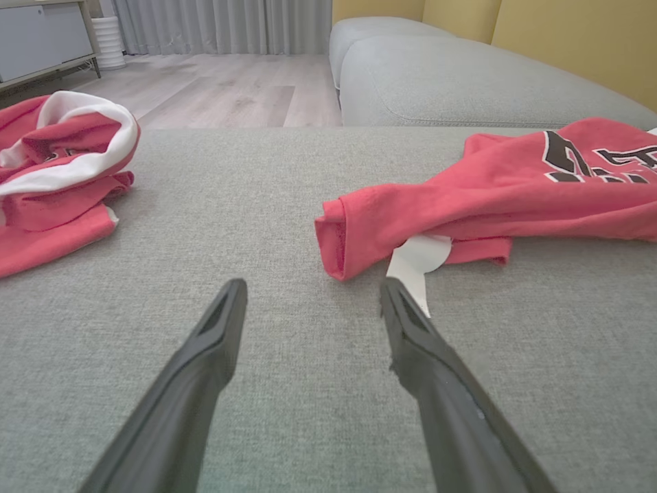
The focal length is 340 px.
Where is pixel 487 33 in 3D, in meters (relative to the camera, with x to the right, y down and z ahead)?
(0.680, -0.908, 1.470)

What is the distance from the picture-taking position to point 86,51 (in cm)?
225.3

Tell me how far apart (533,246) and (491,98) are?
51.8 centimetres

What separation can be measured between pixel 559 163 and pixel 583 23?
1000 mm

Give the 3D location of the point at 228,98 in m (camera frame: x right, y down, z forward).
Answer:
(-0.578, -0.855, 1.937)

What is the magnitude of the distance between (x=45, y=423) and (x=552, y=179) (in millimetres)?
314

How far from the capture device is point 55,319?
162 mm

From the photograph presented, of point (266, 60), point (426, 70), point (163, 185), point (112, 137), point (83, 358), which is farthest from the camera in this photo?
point (266, 60)

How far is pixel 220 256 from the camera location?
200mm

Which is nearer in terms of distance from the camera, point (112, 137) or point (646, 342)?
point (646, 342)

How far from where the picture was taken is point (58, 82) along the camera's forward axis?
2227 mm

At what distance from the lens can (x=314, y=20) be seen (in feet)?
10.416

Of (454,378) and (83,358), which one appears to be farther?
(83,358)

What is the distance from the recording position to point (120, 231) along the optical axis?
0.218 m

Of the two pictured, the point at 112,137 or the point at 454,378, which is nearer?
the point at 454,378

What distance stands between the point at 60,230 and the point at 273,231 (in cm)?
13.7

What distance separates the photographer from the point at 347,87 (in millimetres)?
1188

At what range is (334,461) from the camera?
0.122 metres

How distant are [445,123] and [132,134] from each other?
0.514 metres

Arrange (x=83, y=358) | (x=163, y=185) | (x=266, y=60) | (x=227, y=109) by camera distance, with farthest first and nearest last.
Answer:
(x=266, y=60), (x=227, y=109), (x=163, y=185), (x=83, y=358)

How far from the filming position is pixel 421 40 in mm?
1162

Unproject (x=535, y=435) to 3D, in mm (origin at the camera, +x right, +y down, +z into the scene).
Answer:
(83, 76, 131)
